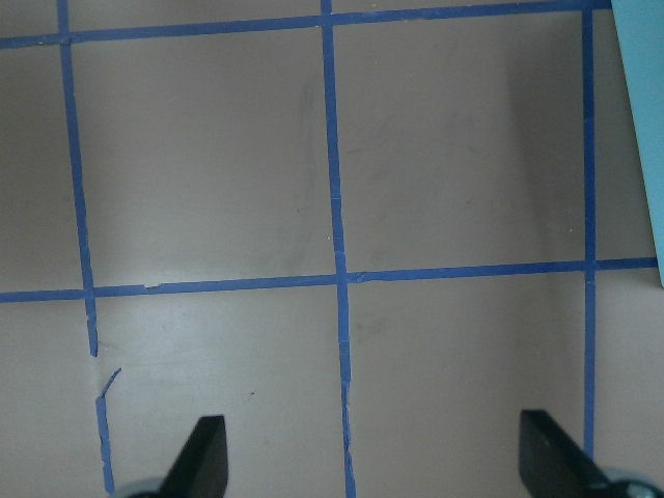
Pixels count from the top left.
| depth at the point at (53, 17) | 17.4 in |
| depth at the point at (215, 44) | 17.5 in |
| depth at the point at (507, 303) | 18.6 in |
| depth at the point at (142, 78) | 17.6 in |
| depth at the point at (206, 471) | 4.9 in |
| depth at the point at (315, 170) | 18.0 in |
